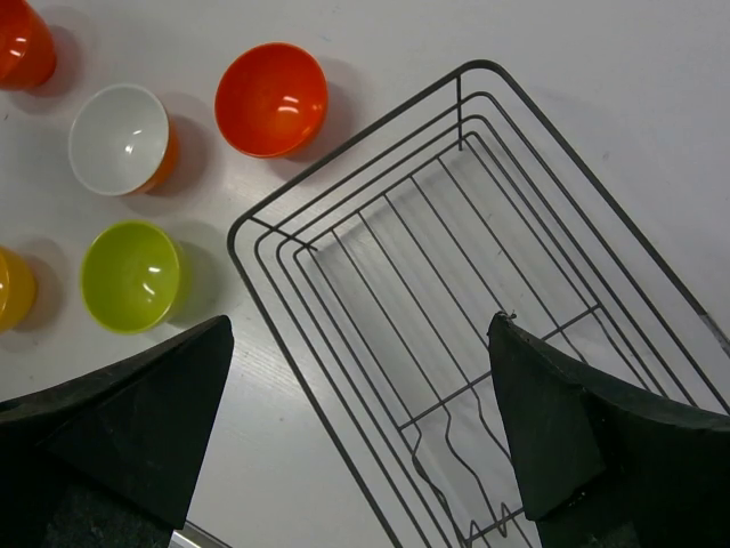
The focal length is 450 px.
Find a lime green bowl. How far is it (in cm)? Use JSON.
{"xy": [132, 268], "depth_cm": 46.8}
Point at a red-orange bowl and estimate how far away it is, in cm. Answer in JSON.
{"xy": [272, 90], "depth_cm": 45.6}
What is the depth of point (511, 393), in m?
0.125
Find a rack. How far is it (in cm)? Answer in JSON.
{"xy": [447, 219], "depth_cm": 43.0}
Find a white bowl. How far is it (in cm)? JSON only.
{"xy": [120, 130], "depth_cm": 48.7}
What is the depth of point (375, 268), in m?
0.439
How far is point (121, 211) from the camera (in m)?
0.504
